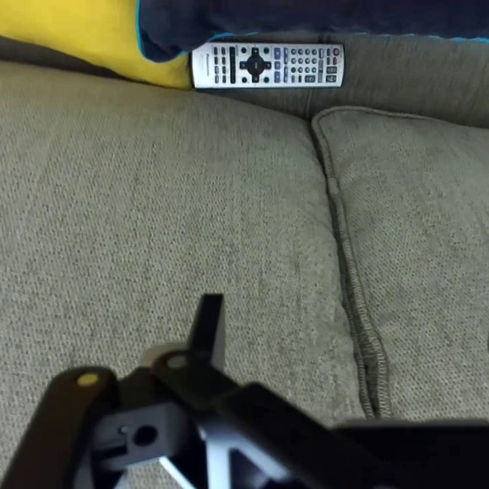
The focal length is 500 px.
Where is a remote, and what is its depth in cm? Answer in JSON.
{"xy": [232, 65], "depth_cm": 58.0}
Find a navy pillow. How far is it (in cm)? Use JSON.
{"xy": [178, 22], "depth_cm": 42.4}
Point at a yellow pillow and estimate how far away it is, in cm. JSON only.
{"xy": [87, 28], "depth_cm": 47.9}
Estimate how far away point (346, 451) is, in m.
0.078
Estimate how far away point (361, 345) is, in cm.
42.7
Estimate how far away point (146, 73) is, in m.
0.536
